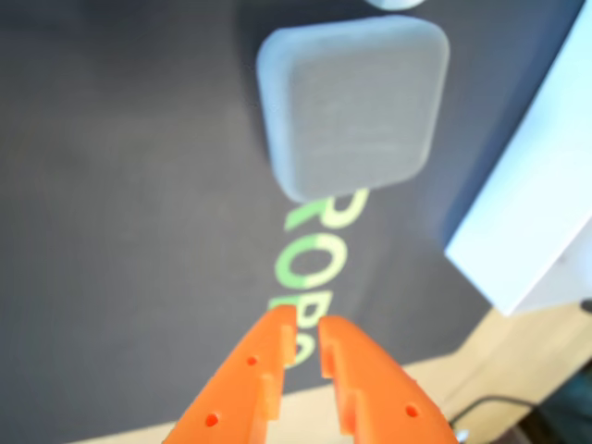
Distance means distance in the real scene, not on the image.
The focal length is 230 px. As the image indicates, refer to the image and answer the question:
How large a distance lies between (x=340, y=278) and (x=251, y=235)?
9.4 cm

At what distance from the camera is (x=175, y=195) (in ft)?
0.423

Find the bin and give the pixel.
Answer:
(527, 222)

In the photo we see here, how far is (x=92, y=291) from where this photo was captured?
0.472 feet

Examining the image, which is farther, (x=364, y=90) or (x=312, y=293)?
(x=312, y=293)

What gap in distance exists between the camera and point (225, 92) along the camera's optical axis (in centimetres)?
11.0

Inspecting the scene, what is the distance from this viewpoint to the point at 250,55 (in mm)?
106

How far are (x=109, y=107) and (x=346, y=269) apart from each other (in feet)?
0.609

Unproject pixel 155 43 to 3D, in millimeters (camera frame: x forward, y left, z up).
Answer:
(94, 56, 75)

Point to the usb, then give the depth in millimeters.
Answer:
(351, 106), 104 millimeters

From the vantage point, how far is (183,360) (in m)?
0.200

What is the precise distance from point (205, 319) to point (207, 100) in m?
0.158

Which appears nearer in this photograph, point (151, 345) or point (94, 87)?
point (94, 87)

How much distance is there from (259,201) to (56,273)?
125mm

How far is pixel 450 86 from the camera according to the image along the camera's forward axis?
13.9cm

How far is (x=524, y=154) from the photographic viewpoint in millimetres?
168

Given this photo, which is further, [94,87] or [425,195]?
[425,195]

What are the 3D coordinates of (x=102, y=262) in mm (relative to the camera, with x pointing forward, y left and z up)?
(136, 112, -24)

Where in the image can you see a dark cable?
[495, 399]

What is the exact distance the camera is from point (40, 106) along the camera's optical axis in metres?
0.094
